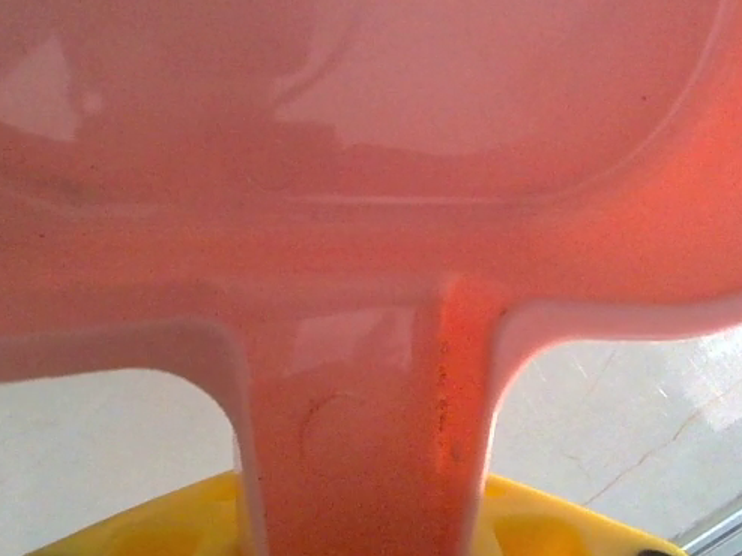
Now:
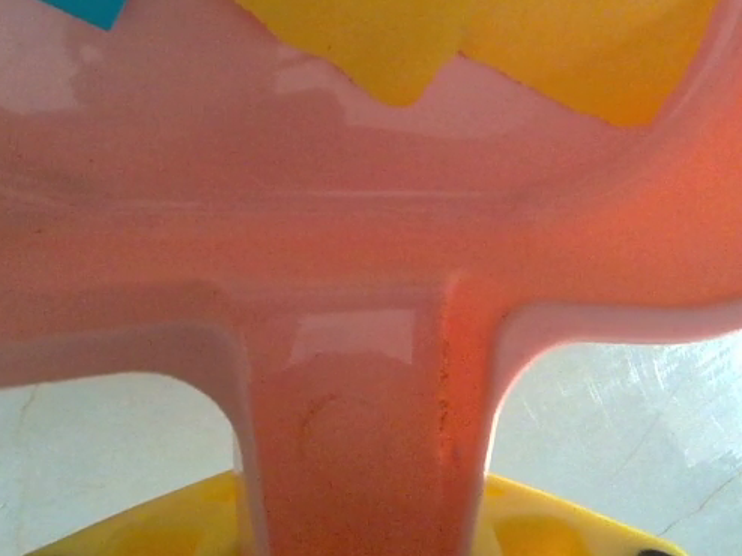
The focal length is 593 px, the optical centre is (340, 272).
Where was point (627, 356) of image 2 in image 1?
hidden
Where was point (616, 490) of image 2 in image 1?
[577, 423]
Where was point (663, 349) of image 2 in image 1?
hidden
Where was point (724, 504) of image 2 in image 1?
[695, 435]
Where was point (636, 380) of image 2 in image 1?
hidden
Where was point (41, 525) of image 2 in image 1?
out of view
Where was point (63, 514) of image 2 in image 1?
[11, 460]
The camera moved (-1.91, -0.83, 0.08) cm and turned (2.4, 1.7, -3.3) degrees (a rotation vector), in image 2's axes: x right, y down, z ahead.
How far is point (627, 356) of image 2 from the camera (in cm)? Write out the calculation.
Same point in image 1: hidden, so can't triangulate
Estimated depth ≈ 14.0 cm
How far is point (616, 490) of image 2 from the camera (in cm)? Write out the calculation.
Same point in image 1: (577, 423)
Lens distortion: small
With the camera's turn undone = (577, 423) rotated by (-2.4, -1.7, 3.3) degrees = (550, 461)
Shift in x = 550 - 616 = -66 px
Pixels from centre = 550 - 340 = 210 px
Depth = (focal length · move right - pixels from centre · move ahead) / shift = (593 · (-1.91) - 210 · 0.08) / (-66) = (-1132.63 - 16.8) / (-66) = -1149.43 / (-66) = 17.4 cm
